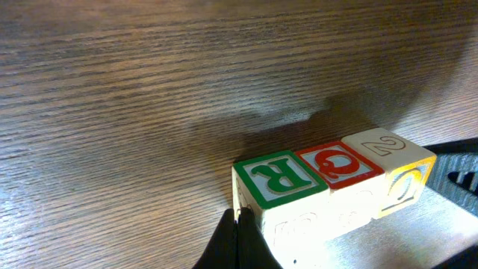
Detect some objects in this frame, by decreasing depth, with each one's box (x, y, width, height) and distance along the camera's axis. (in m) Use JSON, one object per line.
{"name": "wooden alphabet block", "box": [341, 128, 95, 90], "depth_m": 0.105}
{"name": "wooden alphabet block", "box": [296, 141, 90, 98], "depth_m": 0.099}
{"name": "wooden alphabet block", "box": [232, 151, 97, 102], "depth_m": 0.089}

